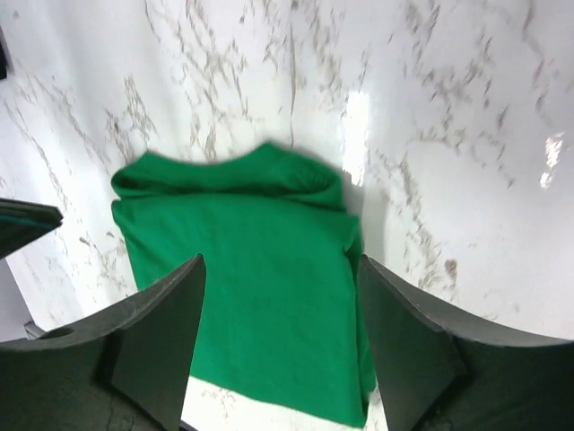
**Question:** Which has the larger distance to the camera, point column 73, row 271 or point column 256, row 322?
**Answer:** Point column 73, row 271, by depth.

**Question:** Measure how far point column 73, row 271 and point column 512, row 114 are from each other.
**Answer:** It's about 21.3 in.

**Question:** delta depth point column 276, row 381 vs point column 224, row 200?
**Answer:** 1.7 in more distance.

**Question:** is point column 353, row 294 further away than 4 in from cam
**Answer:** yes

**Question:** How far is point column 512, row 114 from where the picture was taken?
**Answer:** Estimated at 6.6 in.

**Question:** Report the depth value at point column 551, row 62.
**Answer:** I'd say 6.0 in.

